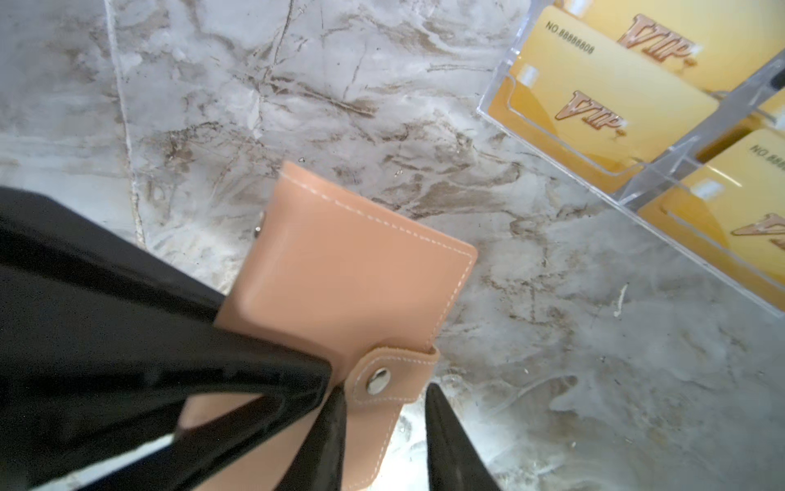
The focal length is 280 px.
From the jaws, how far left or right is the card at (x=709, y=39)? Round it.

13 cm to the right, approximately.

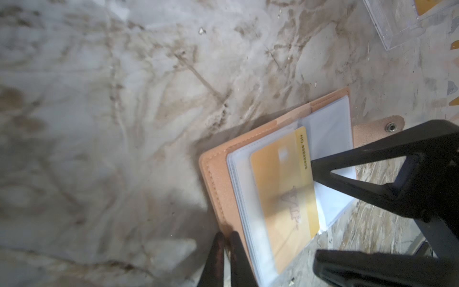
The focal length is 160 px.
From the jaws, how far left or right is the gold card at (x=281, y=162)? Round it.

4 cm to the right, approximately.

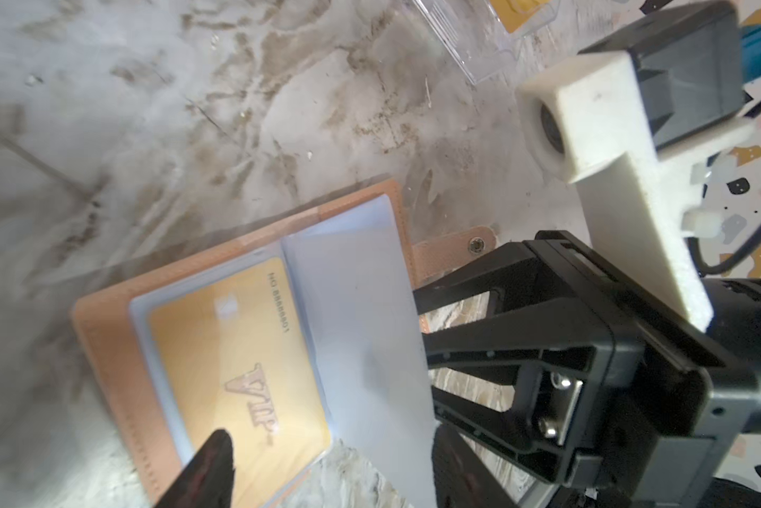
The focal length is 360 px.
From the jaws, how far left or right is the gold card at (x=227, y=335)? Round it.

4 cm to the left, approximately.

